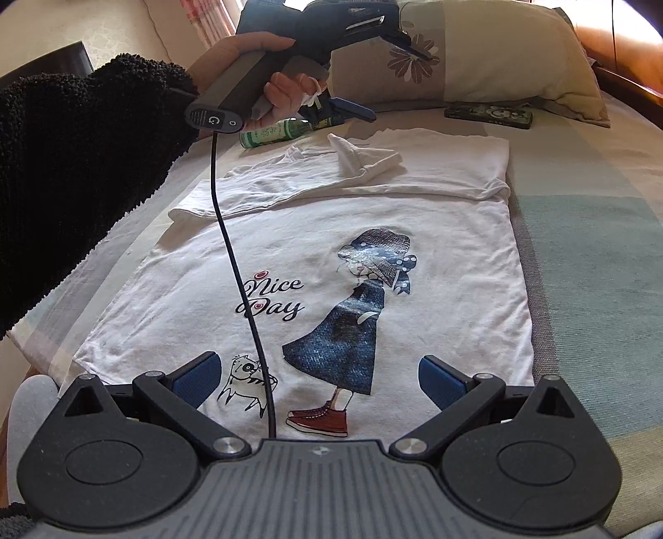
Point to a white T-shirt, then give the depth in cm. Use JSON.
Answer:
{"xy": [435, 257], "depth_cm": 23.9}

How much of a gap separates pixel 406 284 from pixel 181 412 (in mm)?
193

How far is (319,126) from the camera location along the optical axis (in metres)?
0.601

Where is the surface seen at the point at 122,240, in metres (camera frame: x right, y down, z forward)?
(-0.411, -0.091, 0.537)

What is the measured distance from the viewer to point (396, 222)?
28.6cm

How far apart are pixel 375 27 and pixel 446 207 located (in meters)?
0.184

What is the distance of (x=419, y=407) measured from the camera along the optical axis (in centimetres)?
16.1

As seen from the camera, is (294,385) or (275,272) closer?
(294,385)

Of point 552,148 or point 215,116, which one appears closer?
point 215,116

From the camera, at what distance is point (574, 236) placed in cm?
20.0

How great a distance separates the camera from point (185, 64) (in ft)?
6.769

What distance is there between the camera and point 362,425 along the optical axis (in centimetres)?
16.4

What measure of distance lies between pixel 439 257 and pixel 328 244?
0.106 m

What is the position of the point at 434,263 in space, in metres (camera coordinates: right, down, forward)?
(0.090, -0.017, 0.235)

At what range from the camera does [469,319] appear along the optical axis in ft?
0.623

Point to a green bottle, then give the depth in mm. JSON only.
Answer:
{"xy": [273, 133], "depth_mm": 624}

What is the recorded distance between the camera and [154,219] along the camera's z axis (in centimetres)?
54.2

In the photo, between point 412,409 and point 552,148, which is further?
point 552,148

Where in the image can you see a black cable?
(235, 267)

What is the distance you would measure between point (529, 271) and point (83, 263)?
81.1 centimetres
